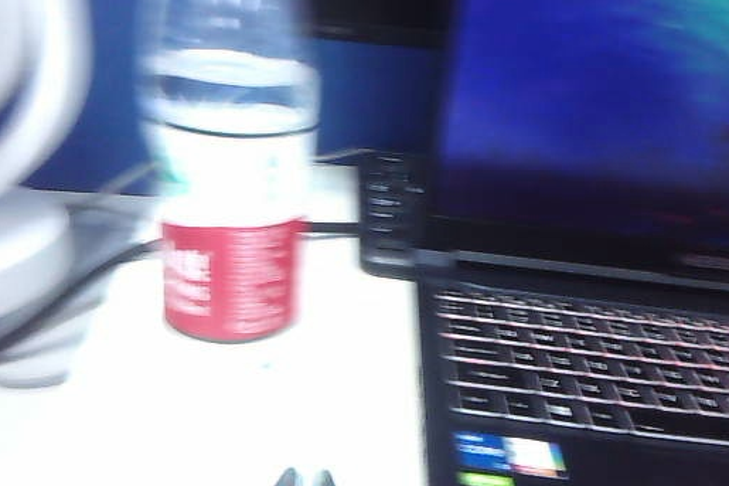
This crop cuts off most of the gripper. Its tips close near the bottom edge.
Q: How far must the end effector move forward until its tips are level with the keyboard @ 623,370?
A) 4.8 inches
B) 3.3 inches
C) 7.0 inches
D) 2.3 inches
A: C) 7.0 inches
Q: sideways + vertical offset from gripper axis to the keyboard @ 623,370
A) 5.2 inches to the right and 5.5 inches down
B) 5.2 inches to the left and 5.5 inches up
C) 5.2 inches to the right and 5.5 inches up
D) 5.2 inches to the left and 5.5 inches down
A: A) 5.2 inches to the right and 5.5 inches down
